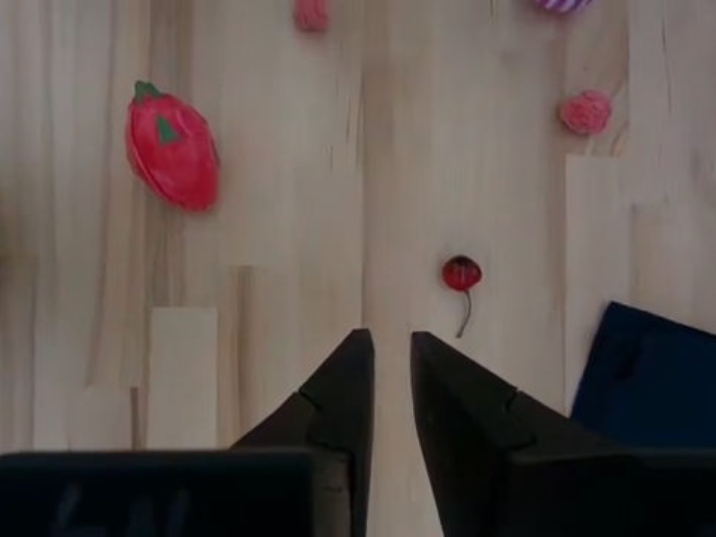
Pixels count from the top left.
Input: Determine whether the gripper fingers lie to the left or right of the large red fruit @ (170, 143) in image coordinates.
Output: right
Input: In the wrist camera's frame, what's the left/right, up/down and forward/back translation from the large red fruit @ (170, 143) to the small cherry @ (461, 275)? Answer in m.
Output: 0.169 to the right, 0.072 down, 0.039 forward
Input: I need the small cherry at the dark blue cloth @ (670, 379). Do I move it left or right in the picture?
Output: right
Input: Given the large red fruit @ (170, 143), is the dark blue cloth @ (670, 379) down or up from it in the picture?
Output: down
